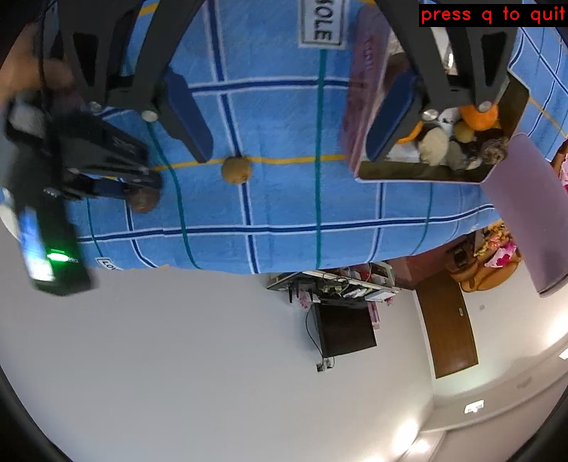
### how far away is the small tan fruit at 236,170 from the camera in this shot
19.7cm

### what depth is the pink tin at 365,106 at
13.3cm

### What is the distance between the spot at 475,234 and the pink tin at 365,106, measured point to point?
219.3cm

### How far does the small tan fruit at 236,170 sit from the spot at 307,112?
8.4cm

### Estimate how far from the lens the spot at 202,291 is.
116.4cm

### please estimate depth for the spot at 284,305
152.5cm

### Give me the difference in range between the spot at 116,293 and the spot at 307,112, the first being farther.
61.9cm

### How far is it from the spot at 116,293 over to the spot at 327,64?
122.4cm

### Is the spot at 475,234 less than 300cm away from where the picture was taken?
Yes

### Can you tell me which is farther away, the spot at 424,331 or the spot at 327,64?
The spot at 424,331

